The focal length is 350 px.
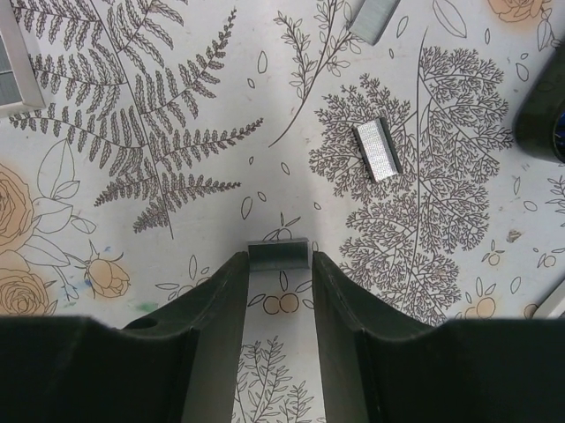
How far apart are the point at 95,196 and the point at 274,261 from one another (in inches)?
3.16

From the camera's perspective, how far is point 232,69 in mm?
139

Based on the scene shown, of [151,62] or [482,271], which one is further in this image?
[482,271]

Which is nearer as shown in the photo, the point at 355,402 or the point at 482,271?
the point at 355,402

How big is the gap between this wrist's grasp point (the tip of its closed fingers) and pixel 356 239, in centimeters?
3.6

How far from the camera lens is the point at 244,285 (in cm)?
12.8

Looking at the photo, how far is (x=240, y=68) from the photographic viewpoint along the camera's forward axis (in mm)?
139

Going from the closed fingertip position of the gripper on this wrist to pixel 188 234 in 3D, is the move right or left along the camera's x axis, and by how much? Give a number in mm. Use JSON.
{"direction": "left", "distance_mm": 39}

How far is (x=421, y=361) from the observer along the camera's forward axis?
40 millimetres

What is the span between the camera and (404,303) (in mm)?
163

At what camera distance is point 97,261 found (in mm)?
149

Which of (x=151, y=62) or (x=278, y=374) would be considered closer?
(x=151, y=62)

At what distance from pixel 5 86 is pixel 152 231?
76 millimetres

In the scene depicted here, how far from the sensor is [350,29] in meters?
0.140

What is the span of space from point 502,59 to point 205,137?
0.429 ft

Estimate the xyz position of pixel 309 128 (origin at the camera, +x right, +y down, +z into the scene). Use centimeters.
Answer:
(1.1, -3.7, 14.6)

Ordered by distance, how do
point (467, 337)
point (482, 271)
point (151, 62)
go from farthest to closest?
point (482, 271)
point (151, 62)
point (467, 337)

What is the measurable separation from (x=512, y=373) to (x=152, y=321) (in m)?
0.066

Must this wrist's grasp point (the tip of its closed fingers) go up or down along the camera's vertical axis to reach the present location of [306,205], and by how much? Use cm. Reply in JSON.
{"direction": "up", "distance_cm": 2.3}

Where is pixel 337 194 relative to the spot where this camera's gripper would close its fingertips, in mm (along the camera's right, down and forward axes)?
(25, -28, 2)

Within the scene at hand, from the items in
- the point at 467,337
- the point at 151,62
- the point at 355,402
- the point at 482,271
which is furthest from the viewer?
the point at 482,271

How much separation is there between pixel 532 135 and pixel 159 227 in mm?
160

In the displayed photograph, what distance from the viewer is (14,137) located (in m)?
0.138

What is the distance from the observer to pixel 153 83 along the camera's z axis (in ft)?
0.453

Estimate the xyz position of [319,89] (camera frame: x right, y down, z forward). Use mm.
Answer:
(15, -52, 143)

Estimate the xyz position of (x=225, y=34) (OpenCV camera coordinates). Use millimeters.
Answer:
(-23, -72, 137)

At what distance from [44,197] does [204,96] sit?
79mm
